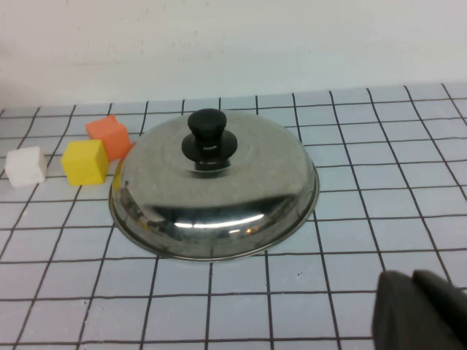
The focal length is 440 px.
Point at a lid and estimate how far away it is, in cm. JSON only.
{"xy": [214, 185], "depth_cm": 42.5}
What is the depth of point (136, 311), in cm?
38.5
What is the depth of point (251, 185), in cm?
42.7
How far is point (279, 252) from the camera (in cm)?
42.9
